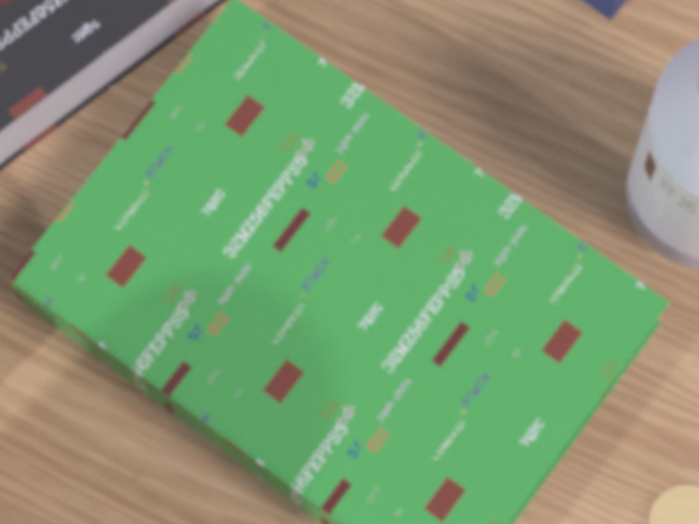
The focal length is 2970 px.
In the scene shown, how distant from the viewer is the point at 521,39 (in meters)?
0.987

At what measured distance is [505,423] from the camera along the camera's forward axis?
92.5 cm

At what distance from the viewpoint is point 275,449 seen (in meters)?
0.922

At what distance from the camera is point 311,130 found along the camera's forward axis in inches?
37.35

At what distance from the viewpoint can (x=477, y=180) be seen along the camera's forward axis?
0.945m

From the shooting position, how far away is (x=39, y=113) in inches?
37.82

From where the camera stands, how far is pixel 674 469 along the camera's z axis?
950 millimetres
